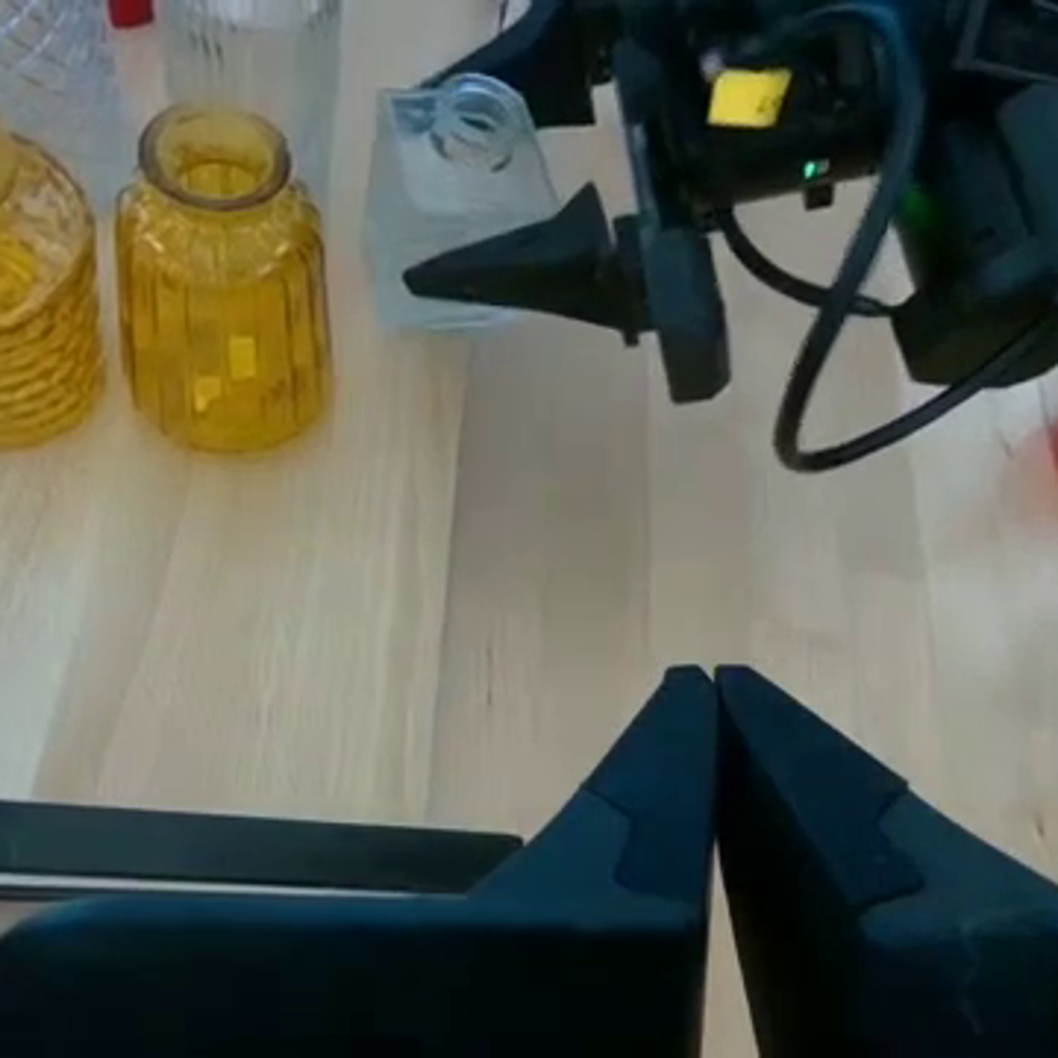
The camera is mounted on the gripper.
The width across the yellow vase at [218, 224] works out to 5.3 cm.
